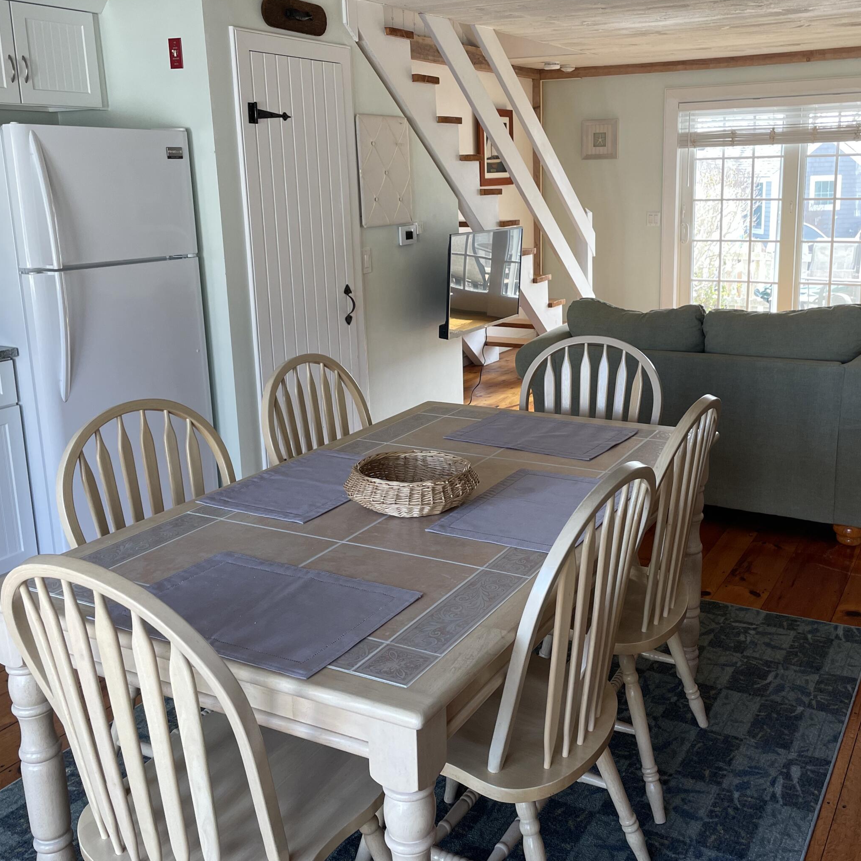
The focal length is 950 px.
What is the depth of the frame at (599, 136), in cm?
769.2
